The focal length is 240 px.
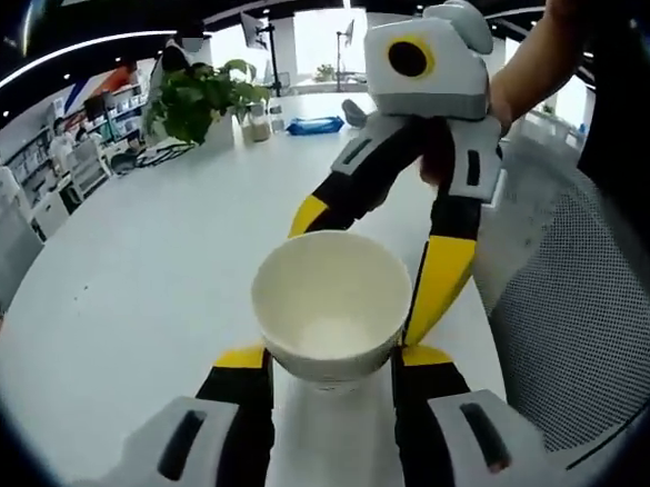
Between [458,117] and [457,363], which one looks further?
[457,363]

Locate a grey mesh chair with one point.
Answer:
[579, 325]

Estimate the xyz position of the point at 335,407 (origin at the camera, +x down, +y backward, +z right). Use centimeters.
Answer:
(13.5, -15.9, 0.8)

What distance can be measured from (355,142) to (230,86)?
60.4 centimetres

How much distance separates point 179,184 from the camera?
503 millimetres

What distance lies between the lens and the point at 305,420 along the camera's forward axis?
0.151 meters

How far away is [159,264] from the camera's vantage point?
292 mm

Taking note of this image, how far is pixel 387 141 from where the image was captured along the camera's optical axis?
0.475ft

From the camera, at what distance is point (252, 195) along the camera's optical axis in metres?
0.416

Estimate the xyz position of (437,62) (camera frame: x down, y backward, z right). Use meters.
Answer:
(-0.099, -0.090, 0.062)

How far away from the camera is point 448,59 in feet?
0.282

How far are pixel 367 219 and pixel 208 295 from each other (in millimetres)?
239

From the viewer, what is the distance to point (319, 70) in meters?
3.377

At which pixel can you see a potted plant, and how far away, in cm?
(196, 92), 46.6 cm

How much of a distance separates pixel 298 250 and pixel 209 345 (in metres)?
0.161

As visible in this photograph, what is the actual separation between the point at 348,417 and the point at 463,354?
0.400ft

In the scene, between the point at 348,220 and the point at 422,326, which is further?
the point at 348,220

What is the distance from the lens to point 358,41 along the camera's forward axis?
360.7 centimetres

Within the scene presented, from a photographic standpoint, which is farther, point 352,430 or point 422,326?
point 352,430
